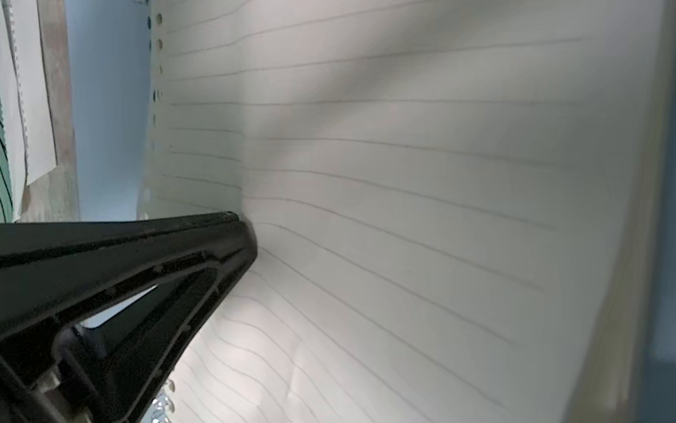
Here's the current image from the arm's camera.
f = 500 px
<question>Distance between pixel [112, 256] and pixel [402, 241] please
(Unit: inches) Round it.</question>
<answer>About 3 inches.</answer>
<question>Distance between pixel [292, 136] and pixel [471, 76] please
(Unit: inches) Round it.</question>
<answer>About 2 inches.</answer>
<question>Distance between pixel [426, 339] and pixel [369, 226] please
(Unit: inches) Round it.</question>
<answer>About 1 inch.</answer>
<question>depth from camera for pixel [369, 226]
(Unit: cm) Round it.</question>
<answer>About 12 centimetres.</answer>
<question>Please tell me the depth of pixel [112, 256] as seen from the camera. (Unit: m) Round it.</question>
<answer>About 0.14 metres.</answer>
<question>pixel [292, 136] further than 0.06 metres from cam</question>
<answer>Yes.</answer>
